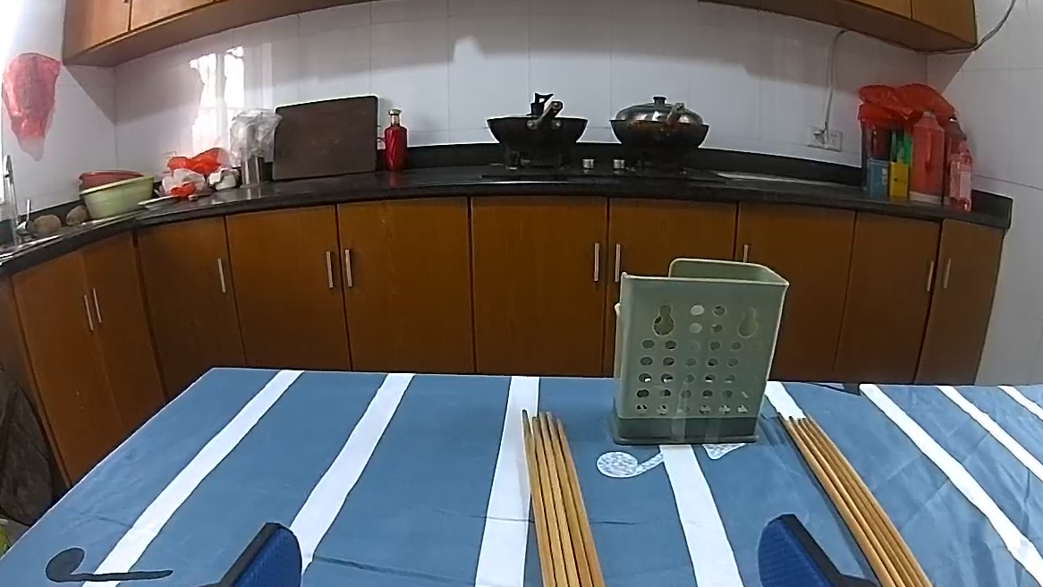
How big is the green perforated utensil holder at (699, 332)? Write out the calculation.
Physical size ≈ 15.6 cm
Edges: (697, 442), (703, 259)
Size in pixels = sqrt((703 - 697)^2 + (442 - 259)^2) = 183 px
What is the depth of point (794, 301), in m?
1.56
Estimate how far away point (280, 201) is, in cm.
143.7
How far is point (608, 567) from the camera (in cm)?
31.9
